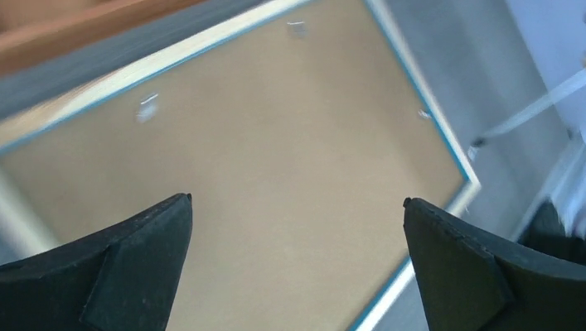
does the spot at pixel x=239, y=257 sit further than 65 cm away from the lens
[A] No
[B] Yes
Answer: [A] No
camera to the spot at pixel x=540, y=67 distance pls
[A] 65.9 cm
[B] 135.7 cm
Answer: [A] 65.9 cm
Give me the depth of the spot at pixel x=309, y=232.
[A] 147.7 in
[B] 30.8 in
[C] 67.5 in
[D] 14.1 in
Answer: [D] 14.1 in
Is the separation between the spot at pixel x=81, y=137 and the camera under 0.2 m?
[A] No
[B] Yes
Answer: [A] No
